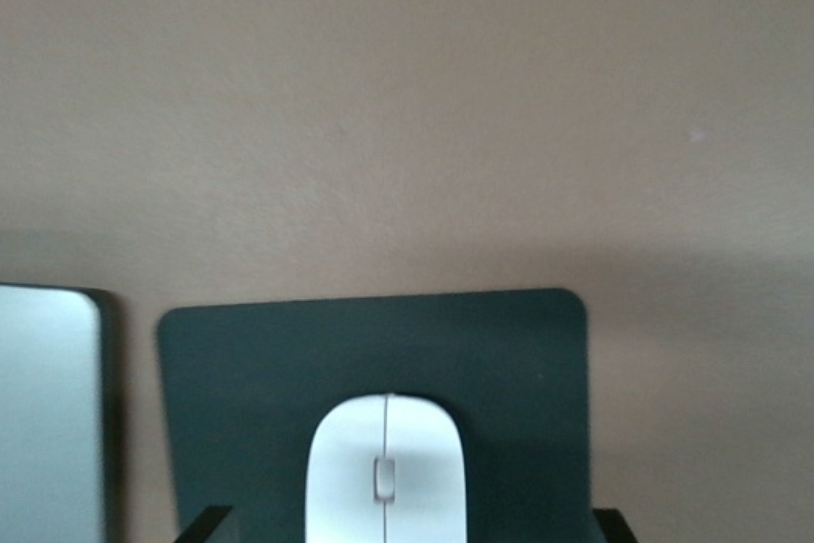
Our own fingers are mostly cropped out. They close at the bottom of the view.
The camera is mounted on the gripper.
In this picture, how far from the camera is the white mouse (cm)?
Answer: approximately 21.8 centimeters
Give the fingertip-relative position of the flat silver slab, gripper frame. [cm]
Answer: 14.9 centimeters left, 1.4 centimeters up and 5.6 centimeters forward
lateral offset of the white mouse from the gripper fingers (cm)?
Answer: 1.3 centimeters left
